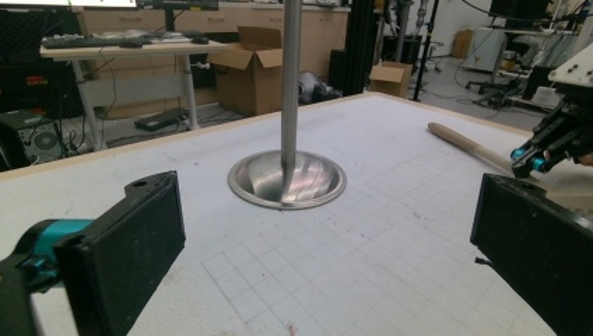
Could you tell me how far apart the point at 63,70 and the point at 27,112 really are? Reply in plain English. About 0.84 m apart.
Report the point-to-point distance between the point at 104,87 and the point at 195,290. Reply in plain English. It's about 1.94 m.
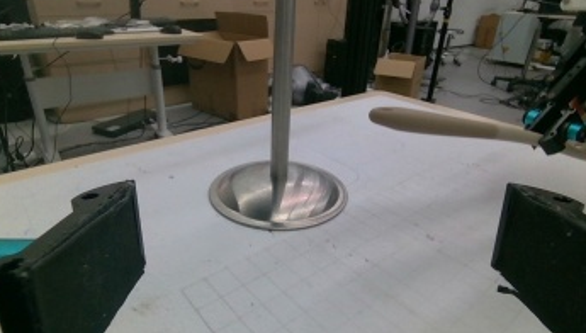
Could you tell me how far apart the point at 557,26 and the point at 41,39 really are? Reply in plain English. About 4.21 m apart.
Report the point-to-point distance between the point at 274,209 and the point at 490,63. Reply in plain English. It's about 4.72 m.
